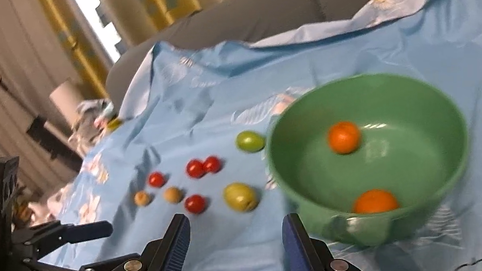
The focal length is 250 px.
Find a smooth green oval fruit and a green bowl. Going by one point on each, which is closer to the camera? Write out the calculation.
Smooth green oval fruit: at (240, 196), depth ~ 28.3 cm
Green bowl: at (412, 151), depth ~ 23.6 cm
Comparison: 23.6 < 28.3
Answer: green bowl
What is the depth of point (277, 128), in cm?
26.8
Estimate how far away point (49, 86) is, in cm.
119.4
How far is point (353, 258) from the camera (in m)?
0.19
